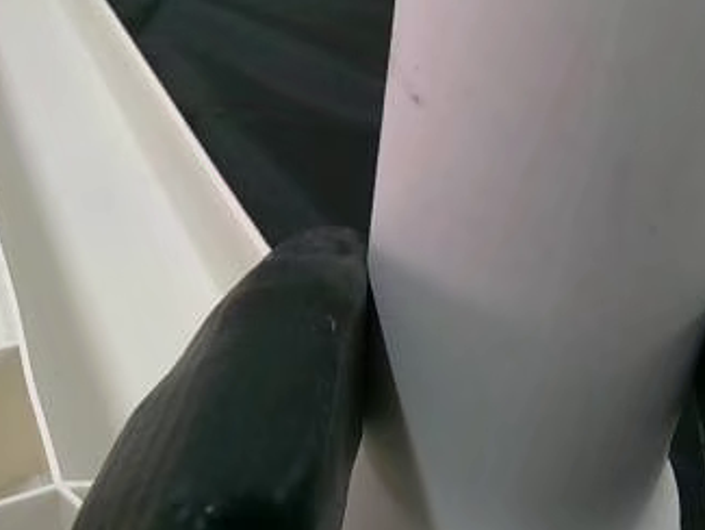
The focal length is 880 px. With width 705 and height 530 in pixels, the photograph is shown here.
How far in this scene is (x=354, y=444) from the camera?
0.082m

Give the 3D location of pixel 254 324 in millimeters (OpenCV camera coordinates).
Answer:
(-8, 5, 71)

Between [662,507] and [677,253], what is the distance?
3.7 cm

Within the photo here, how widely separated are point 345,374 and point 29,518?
8.2 cm

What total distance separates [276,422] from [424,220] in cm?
2.1

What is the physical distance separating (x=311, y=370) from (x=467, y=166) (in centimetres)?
2.0

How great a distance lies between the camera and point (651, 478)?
0.086m

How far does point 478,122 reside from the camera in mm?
66

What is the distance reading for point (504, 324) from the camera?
73mm

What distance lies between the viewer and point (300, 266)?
0.079m

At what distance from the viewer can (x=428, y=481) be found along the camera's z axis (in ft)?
0.280

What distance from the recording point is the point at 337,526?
0.074 meters

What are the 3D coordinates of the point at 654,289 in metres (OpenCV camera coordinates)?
(0.025, 0.002, 0.070)

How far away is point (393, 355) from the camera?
3.21 inches

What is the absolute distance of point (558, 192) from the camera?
6.6 cm

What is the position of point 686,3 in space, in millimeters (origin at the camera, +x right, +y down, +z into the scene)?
(24, -19, 59)

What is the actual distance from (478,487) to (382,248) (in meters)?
0.025
